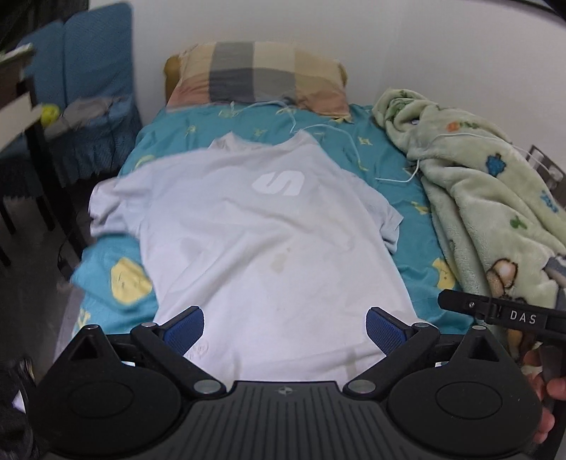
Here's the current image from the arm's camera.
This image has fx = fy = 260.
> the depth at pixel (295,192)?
47.9 cm
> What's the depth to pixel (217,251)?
33.4 cm
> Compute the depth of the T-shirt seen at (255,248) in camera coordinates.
34.6 cm
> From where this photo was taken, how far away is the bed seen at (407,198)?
57.1 cm
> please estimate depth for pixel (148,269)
30.0 cm
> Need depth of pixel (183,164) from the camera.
47.3 cm
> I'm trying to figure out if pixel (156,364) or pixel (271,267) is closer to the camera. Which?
Pixel (156,364)
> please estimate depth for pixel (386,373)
6.5 cm
